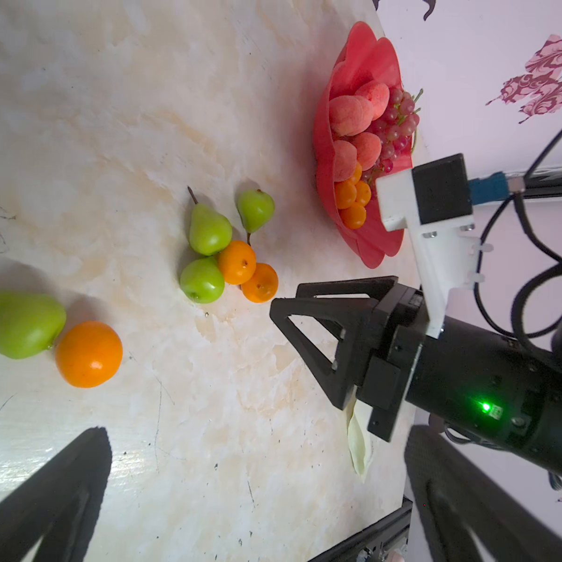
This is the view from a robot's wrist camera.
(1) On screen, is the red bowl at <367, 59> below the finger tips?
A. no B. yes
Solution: A. no
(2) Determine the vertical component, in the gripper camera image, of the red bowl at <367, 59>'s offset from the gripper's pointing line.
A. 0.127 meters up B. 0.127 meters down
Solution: A. 0.127 meters up
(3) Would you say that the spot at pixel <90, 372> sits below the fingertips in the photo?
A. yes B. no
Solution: B. no
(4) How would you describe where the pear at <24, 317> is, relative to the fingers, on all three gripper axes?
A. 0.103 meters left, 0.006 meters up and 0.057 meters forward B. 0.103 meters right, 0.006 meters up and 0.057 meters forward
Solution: A. 0.103 meters left, 0.006 meters up and 0.057 meters forward
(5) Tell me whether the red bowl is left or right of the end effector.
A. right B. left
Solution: A. right
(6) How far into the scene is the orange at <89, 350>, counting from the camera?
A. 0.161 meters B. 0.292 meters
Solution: A. 0.161 meters
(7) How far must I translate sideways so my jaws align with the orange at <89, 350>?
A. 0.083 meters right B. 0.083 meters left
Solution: B. 0.083 meters left
